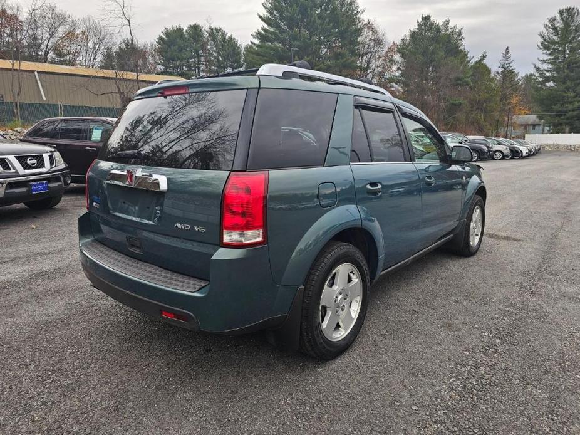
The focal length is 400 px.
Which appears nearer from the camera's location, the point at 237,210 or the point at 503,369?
the point at 237,210

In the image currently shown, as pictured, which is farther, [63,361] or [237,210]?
[63,361]

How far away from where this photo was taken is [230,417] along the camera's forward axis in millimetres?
2109

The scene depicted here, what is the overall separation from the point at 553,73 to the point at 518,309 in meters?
63.6

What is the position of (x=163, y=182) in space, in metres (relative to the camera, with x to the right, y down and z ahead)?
(-0.73, -0.20, 2.28)

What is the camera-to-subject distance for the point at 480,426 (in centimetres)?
207

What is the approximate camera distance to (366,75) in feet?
137

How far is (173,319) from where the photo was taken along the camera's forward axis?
2.22 m

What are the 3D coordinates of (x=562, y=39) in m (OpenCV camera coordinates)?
(36.50, -23.82, 53.06)

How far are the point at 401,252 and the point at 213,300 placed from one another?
1.90 m

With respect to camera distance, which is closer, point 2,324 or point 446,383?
point 446,383

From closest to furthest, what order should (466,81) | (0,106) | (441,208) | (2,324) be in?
(2,324) < (441,208) < (0,106) < (466,81)

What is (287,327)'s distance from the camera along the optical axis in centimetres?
236

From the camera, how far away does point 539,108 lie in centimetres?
5566

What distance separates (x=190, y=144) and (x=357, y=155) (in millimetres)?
1199

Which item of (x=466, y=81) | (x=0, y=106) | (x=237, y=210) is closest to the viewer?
(x=237, y=210)

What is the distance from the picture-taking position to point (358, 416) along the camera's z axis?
6.99 feet

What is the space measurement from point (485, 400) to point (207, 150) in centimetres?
213

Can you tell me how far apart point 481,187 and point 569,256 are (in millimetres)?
1426

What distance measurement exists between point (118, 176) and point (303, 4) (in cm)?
3779

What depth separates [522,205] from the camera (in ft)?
28.5

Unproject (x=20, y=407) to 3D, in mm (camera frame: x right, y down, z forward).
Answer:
(-1460, 1029, 2143)

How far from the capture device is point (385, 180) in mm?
3041
